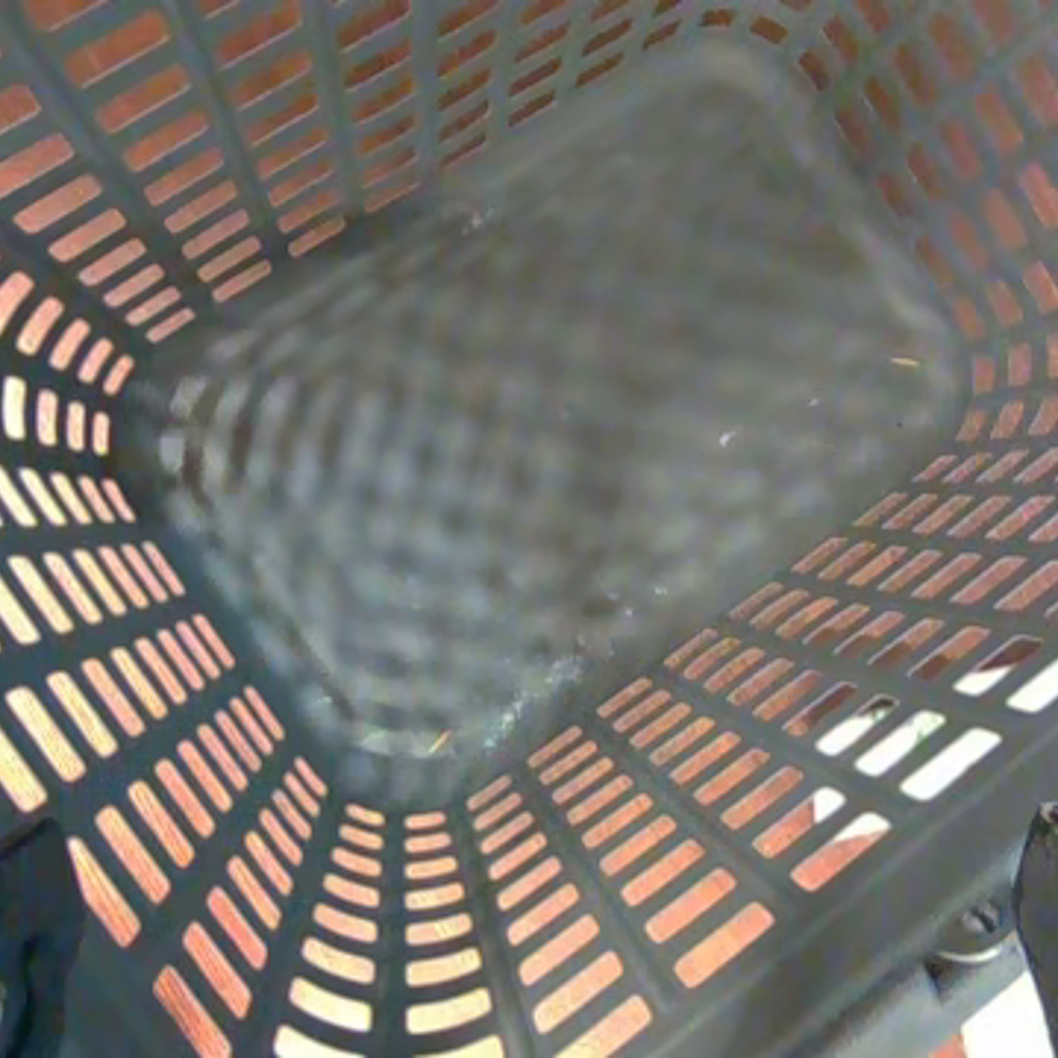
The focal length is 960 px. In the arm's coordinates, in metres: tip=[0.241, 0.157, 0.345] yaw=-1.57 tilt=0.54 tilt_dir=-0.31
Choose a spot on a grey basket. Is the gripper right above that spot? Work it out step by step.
Grey basket: at (280, 377)
Spot straight below the gripper: (418, 646)
Gap right in the image ≈ -0.061 m
Gap up in the image ≈ 0.117 m
Image right, in the arm's axes = (cos(yaw), sin(yaw)) = (cos(-1.57), sin(-1.57)) = (0.001, -1.000)
Image up, in the arm's axes = (-sin(yaw), cos(yaw)) = (1.000, 0.001)
Move = gap right · image right + gap up · image up = -0.061 · (0.001, -1.000) + 0.117 · (1.000, 0.001) = (0.117, 0.061) m
New position = tip + move = (0.241, 0.157) + (0.117, 0.061) = (0.358, 0.218) m
Length of the move = √(0.117² + 0.061²) = 0.132 m
Lined up (within 0.02 m)? 0.132 ≥ 0.02, so no
